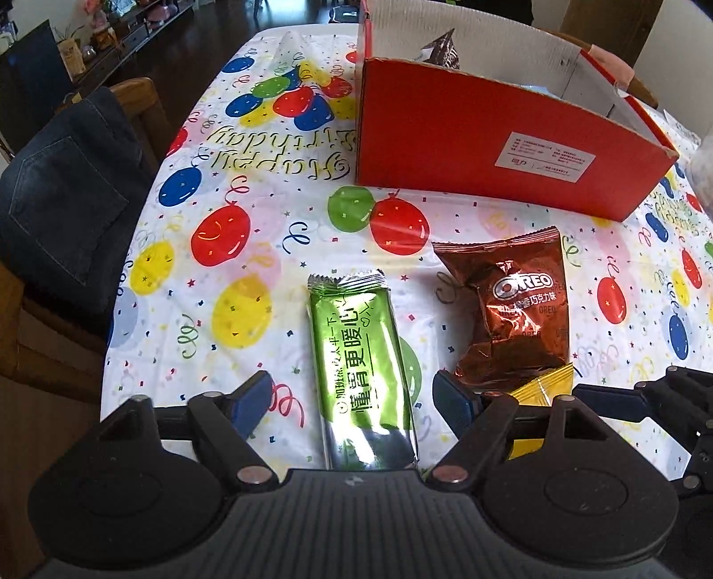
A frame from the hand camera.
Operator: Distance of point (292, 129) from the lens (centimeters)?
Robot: 27.5 cm
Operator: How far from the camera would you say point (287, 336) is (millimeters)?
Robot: 193 mm
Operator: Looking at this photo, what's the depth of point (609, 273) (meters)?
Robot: 0.226 m
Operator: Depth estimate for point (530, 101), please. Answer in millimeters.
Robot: 157 mm
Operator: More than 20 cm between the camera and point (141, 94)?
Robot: yes
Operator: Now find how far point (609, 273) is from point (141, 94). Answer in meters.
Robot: 0.611 m
